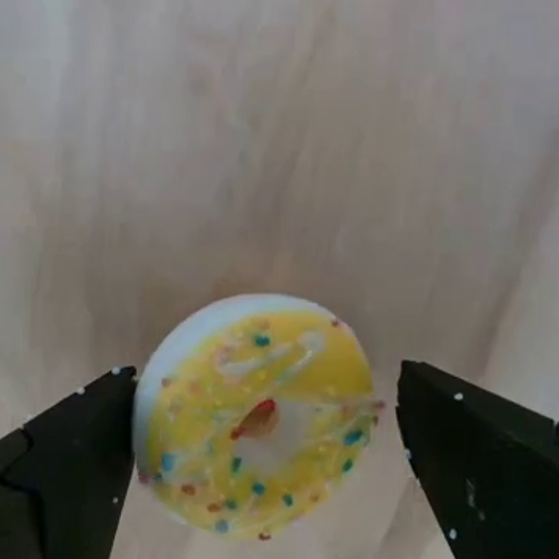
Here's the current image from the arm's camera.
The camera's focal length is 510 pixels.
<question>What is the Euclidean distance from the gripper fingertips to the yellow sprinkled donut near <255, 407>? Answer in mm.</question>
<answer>20 mm</answer>
